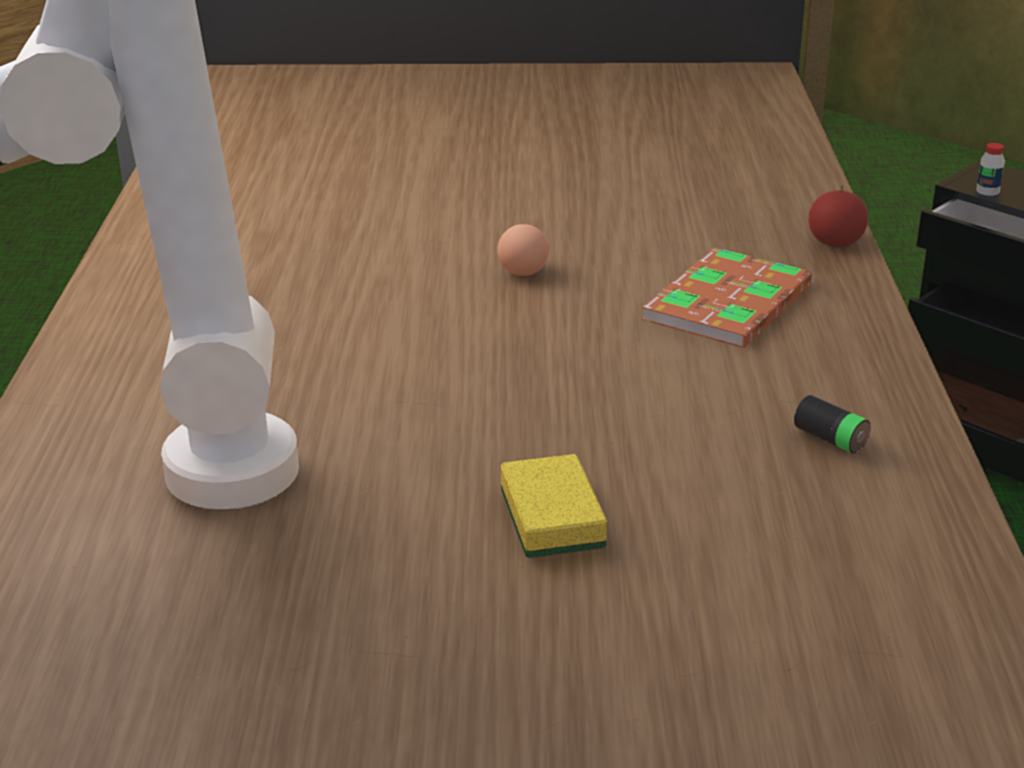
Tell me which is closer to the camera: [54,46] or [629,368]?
[54,46]

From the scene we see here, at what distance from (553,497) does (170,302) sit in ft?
1.150

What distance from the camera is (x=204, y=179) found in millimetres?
1175

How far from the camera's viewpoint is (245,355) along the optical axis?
4.040 feet

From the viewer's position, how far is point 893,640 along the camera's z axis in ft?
3.751

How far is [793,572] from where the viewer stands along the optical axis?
1216 millimetres

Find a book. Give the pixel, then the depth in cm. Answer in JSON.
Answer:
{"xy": [727, 297], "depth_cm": 160.1}

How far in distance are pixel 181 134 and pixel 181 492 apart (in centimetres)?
31.9

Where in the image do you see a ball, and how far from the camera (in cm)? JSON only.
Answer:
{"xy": [523, 250], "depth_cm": 164.5}

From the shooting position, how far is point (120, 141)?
2.554 metres

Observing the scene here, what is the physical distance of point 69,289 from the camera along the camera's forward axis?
1.662 meters

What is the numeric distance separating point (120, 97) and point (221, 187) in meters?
0.102

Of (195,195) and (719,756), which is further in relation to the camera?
(195,195)

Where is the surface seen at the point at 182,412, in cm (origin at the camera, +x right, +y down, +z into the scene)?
(-27.1, 2.3, 125.3)

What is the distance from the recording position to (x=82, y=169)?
4.360m

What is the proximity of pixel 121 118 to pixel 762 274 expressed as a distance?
2.468 ft

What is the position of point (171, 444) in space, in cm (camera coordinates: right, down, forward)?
(-29.6, 5.3, 132.3)

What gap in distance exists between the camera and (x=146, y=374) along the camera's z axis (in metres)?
1.499

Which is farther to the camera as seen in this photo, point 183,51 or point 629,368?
point 629,368
